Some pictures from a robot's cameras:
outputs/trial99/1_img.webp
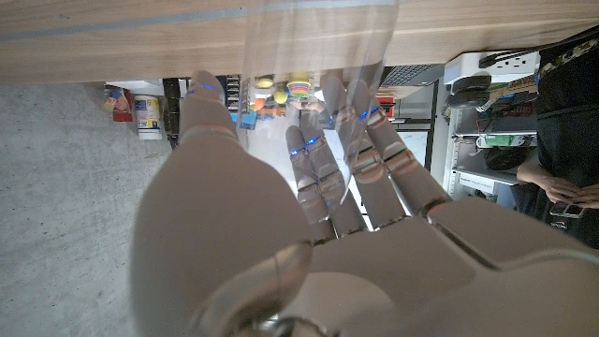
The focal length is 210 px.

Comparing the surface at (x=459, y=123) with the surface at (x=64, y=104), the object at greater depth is the surface at (x=459, y=123).
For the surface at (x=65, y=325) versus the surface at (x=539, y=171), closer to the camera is the surface at (x=65, y=325).
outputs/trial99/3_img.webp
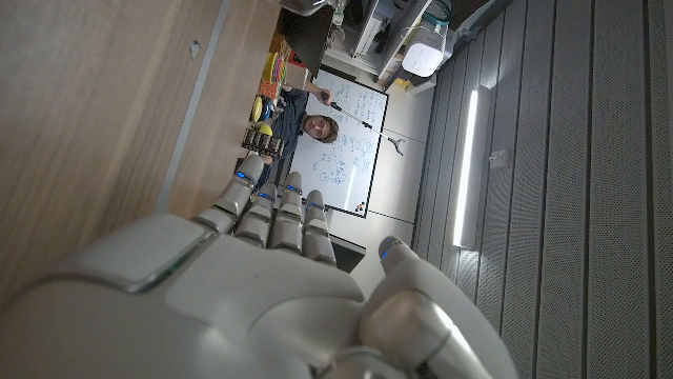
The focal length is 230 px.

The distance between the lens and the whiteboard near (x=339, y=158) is 215.6 centimetres.
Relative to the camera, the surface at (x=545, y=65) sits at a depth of 153.1 centimetres.
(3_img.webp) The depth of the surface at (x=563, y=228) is 121.8 centimetres.
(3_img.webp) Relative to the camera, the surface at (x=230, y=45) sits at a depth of 32.2 centimetres.
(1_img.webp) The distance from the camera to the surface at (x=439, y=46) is 40.6 centimetres.
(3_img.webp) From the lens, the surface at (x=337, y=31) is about 225.6 centimetres away.
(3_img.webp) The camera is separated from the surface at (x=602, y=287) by 102.5 centimetres.
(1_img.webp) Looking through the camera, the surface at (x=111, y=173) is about 101.1 centimetres away.
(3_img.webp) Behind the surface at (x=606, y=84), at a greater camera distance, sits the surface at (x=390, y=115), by 133.7 centimetres.
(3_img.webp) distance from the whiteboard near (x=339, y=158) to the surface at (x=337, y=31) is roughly 115.7 centimetres
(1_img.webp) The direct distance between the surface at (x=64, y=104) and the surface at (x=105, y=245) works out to 58.8 centimetres.
